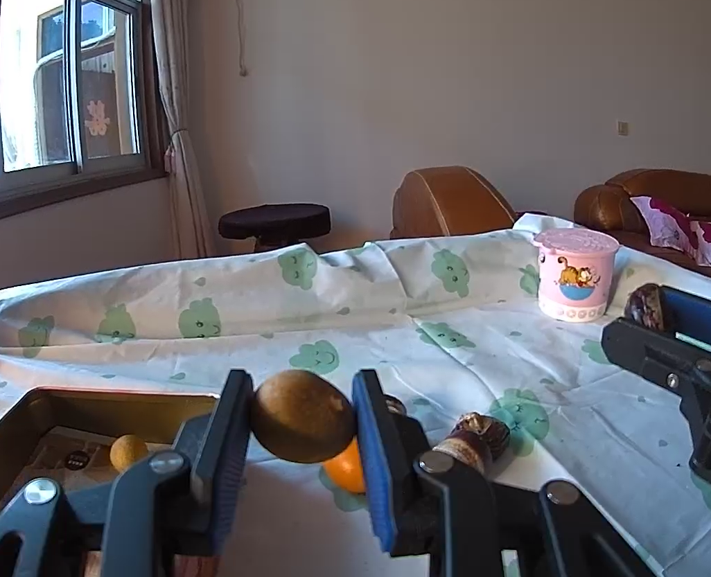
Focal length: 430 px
Operator: Estimate how far point <529, 73> lies from point <350, 38> in the physical scene. I need it in metres. Round it.
Robot: I get 1.1 m.
Operator: Does the camera see the brown kiwi-like fruit located at <303, 416> from a shorter distance than the pink lidded cup located at <577, 276>? Write 1 for yes and 0 for no.
Robot: 1
Operator: Depth reading at point <350, 38>? I need it in metres. Round it.
Robot: Close to 2.2 m.
Operator: Where along the depth axis is point <557, 163>, counting from the camera? I need it in metres. Round it.
Robot: I'd say 2.4 m.
Operator: Need to know how much deeper point <249, 169> is than point <38, 447>. I need it in metres. Round it.
Robot: Looks like 2.3 m.
Operator: which is nearer, point <57, 397> or point <529, 73>
Robot: Point <57, 397>.
